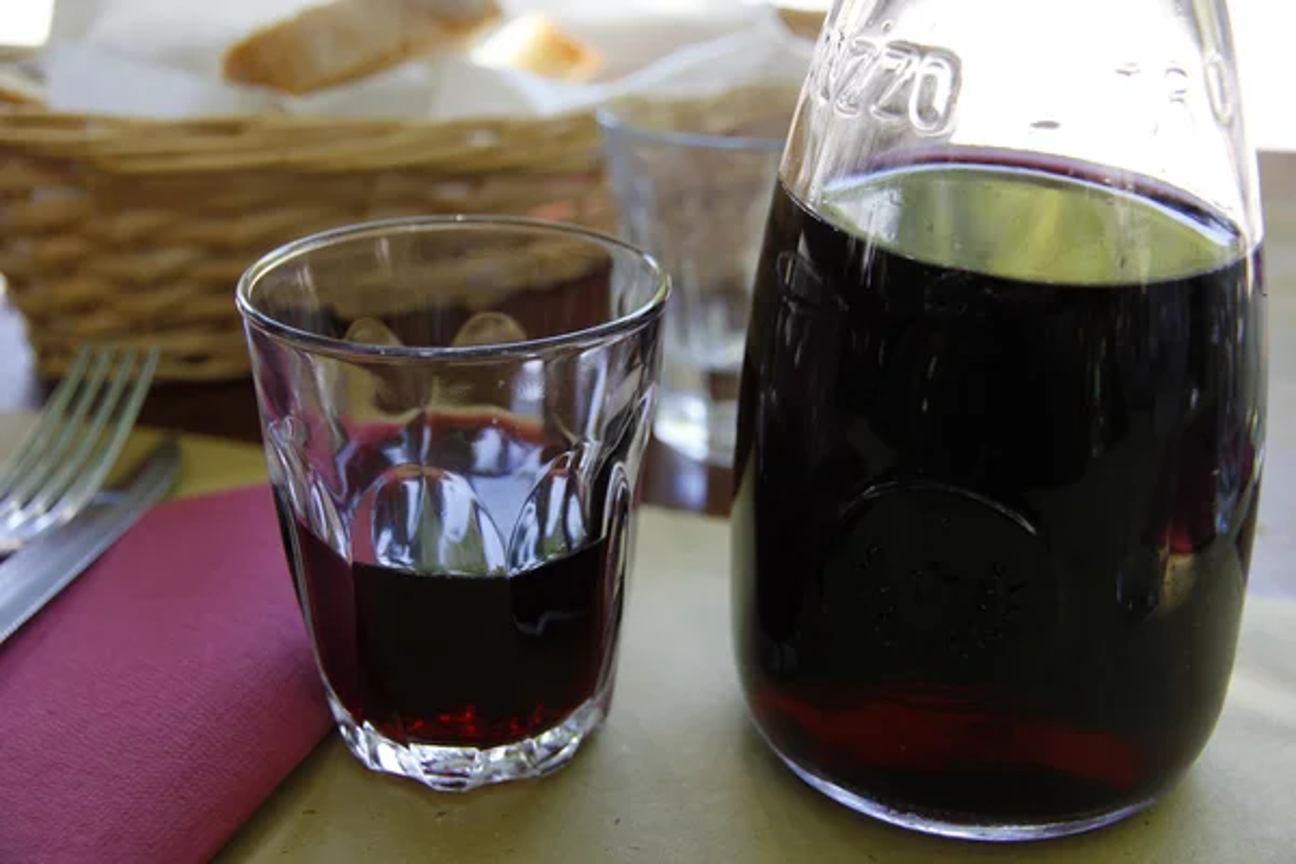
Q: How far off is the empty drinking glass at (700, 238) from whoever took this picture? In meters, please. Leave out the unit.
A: 0.528
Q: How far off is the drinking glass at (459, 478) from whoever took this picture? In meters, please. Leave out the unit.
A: 0.391
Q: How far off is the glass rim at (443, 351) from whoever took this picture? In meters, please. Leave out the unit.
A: 0.344
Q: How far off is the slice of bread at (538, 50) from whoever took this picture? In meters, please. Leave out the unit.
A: 0.626
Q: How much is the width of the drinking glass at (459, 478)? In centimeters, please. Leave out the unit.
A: 6.8
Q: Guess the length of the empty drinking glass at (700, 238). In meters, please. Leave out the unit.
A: 0.095
